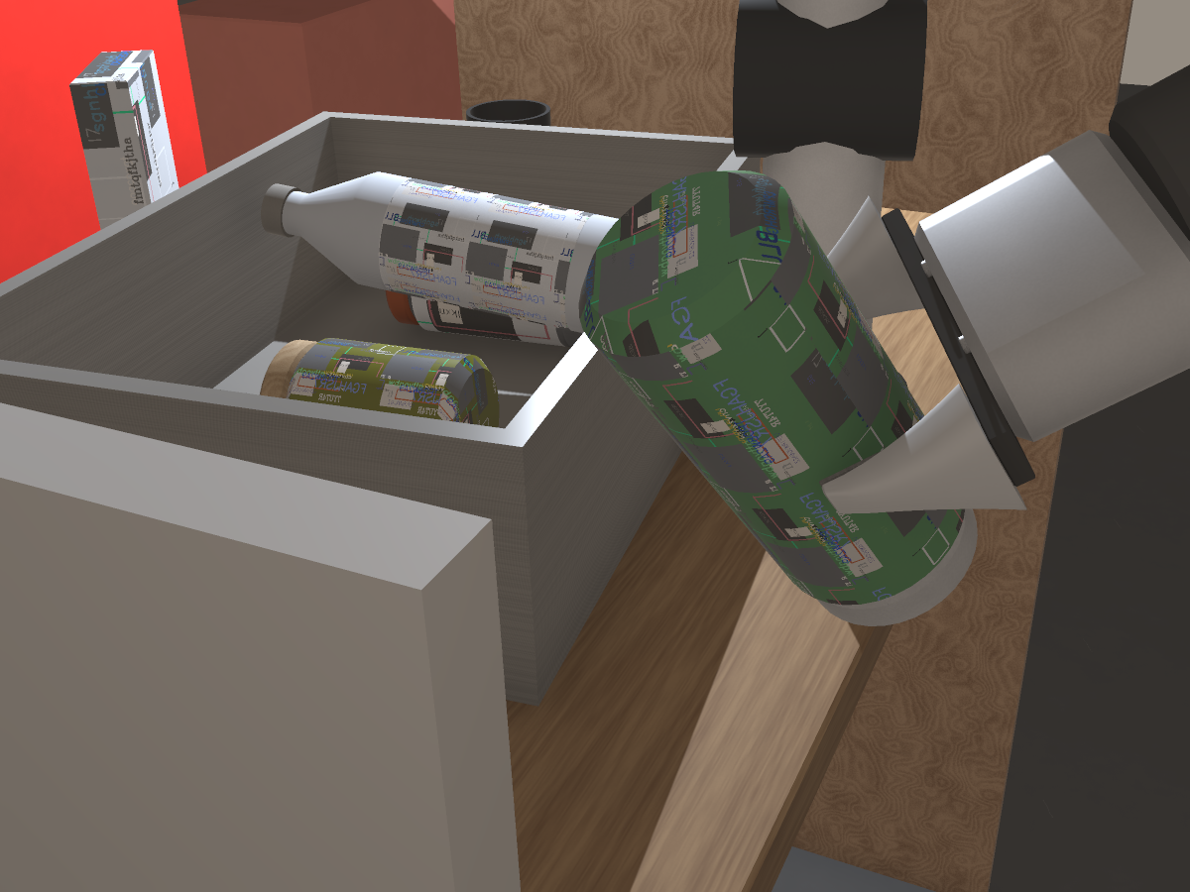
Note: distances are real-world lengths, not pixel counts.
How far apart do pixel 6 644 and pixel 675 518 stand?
1.459ft

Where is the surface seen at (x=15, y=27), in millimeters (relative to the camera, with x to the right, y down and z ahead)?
(-487, -352, 1116)

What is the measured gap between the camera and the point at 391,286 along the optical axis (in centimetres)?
76.8

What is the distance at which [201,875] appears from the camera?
0.804 ft

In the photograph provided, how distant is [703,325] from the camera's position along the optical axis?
0.321 meters

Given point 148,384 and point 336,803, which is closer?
point 336,803

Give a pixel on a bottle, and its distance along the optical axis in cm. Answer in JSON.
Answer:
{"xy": [447, 243], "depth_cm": 73.7}

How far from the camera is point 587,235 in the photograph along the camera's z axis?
724 millimetres

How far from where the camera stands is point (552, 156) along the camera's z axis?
0.846 metres

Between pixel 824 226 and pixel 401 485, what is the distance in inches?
10.17

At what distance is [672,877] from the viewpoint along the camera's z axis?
45.6 centimetres

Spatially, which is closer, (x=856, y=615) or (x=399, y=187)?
(x=856, y=615)

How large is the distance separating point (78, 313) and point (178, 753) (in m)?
0.497

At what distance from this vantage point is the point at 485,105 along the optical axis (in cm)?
105.6

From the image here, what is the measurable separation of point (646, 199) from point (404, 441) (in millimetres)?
174

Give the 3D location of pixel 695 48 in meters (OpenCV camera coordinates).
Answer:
(0.093, -0.367, 1.225)

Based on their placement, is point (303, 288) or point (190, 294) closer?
point (190, 294)

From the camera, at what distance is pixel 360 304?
0.902 metres
